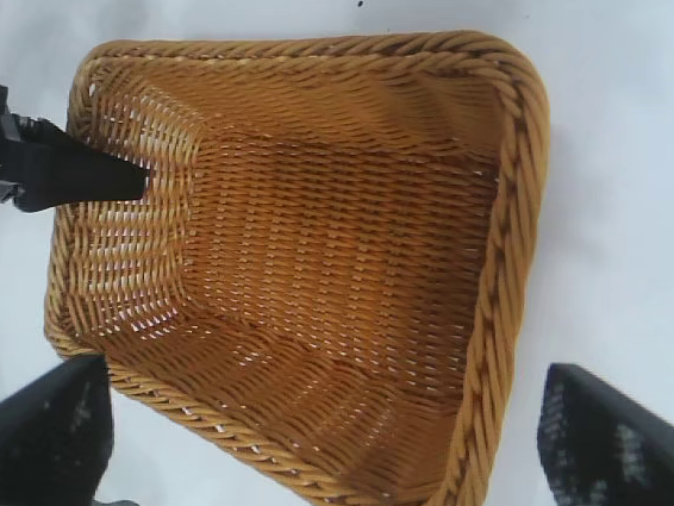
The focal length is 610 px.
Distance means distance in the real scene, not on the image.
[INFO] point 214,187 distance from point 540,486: 0.279 metres
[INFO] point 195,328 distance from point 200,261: 0.054 metres
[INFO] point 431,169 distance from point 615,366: 0.139 metres
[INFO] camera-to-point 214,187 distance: 0.436 metres
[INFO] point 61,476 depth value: 0.101 metres
